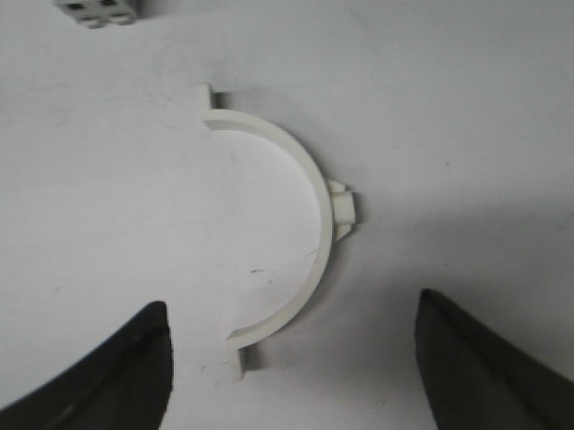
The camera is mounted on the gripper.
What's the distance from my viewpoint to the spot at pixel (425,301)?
111 millimetres

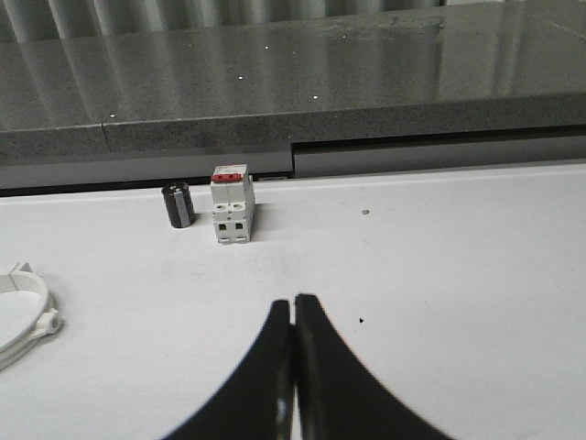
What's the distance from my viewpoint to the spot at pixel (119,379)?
346 millimetres

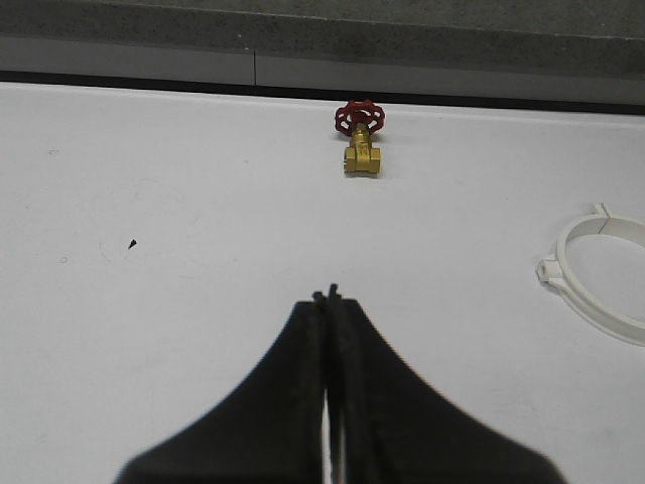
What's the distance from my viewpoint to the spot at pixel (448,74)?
564 millimetres

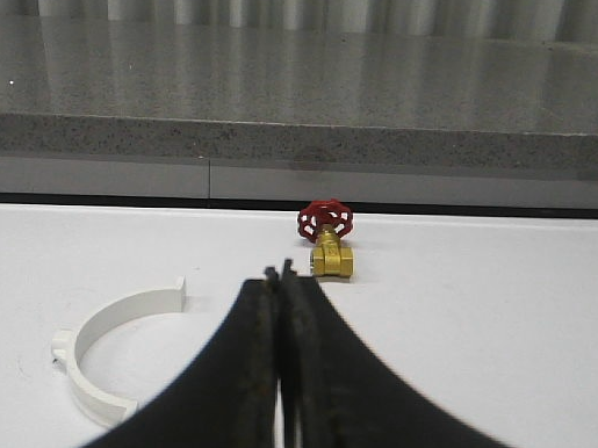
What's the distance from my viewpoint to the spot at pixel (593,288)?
513 millimetres

